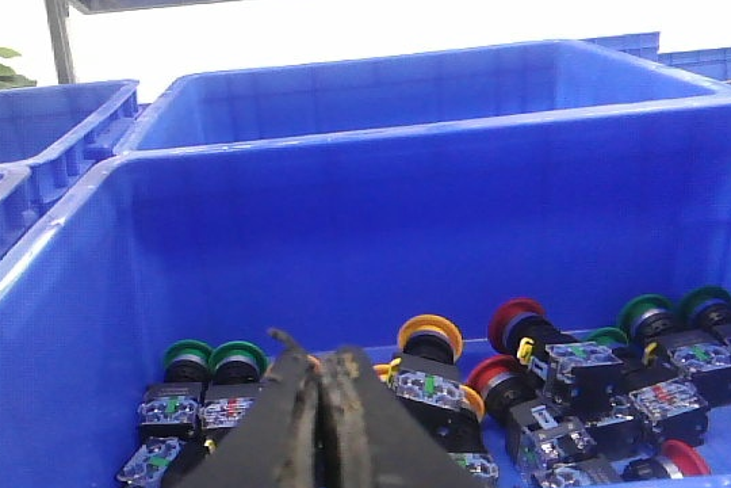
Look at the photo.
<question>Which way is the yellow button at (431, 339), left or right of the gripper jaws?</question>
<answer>right</answer>
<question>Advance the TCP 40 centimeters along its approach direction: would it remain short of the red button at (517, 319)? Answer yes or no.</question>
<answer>no</answer>
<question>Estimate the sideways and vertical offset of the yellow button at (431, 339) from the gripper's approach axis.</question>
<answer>right by 7.0 centimeters, down by 11.5 centimeters</answer>
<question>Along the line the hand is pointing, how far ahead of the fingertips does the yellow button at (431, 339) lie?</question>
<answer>24.4 centimeters</answer>
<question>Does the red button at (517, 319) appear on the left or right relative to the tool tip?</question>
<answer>right</answer>
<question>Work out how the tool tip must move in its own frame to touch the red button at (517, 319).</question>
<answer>right by 12.5 centimeters, down by 11.2 centimeters, forward by 26.3 centimeters</answer>
